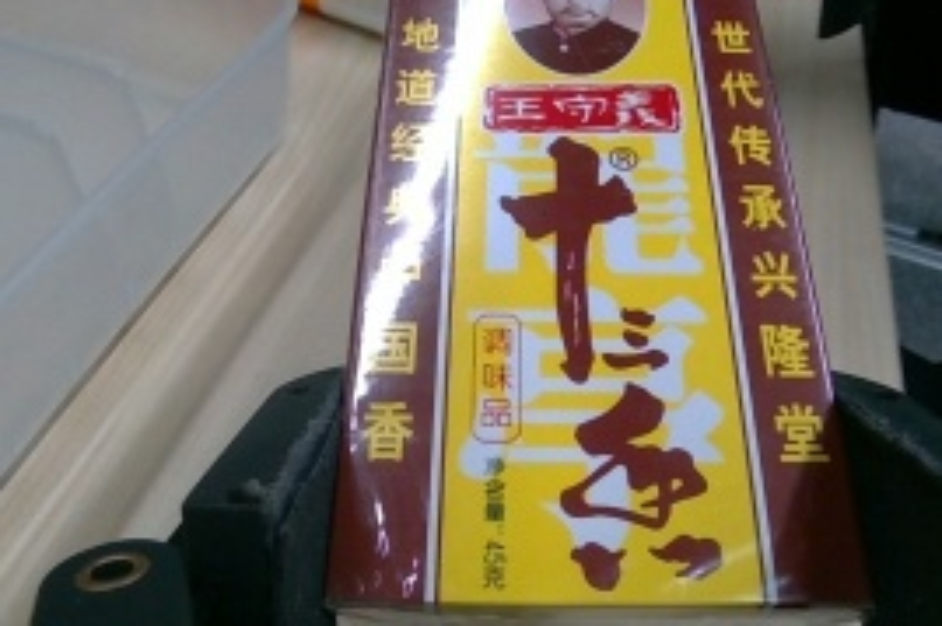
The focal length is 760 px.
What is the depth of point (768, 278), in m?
0.087
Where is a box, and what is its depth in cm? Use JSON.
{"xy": [593, 477], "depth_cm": 7.7}
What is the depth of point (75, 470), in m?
0.178
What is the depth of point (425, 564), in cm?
7.3
